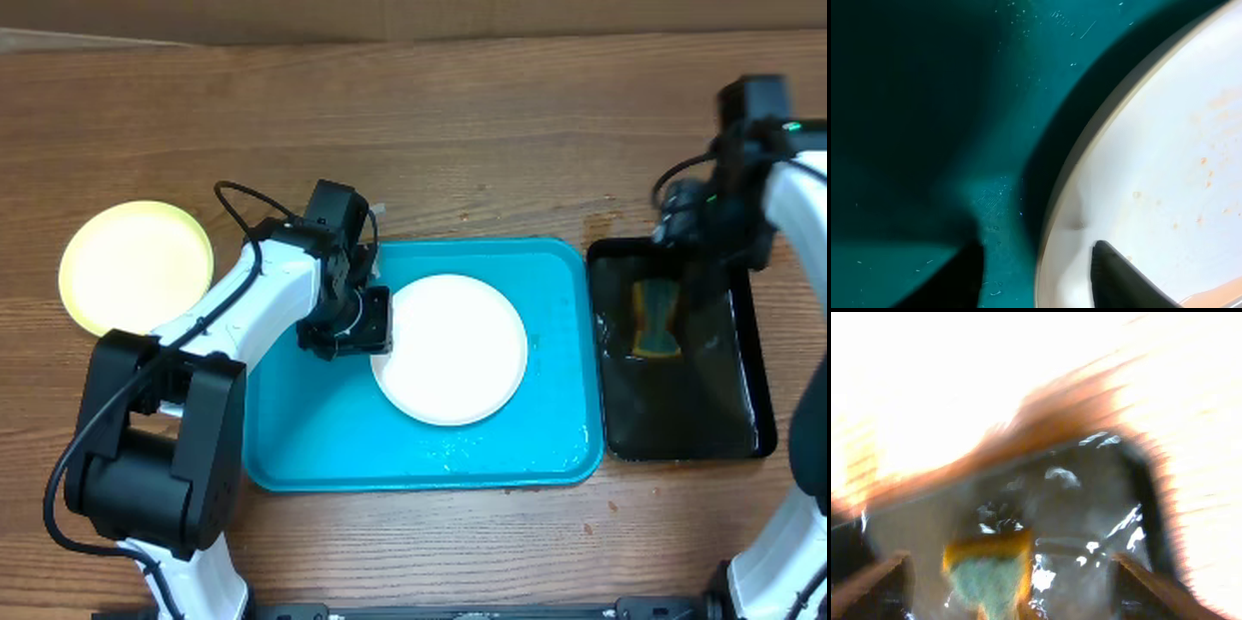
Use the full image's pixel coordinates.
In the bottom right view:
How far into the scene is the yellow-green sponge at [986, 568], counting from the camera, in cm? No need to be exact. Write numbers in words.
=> Sixteen centimetres.
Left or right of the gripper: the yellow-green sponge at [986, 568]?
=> Left.
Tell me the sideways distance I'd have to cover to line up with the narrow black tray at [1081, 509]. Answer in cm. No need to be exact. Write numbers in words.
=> Right four centimetres.
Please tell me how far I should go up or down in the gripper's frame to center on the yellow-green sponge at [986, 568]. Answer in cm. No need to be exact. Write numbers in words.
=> Down five centimetres.
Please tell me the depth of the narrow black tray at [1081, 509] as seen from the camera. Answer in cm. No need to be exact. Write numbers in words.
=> Seventeen centimetres.
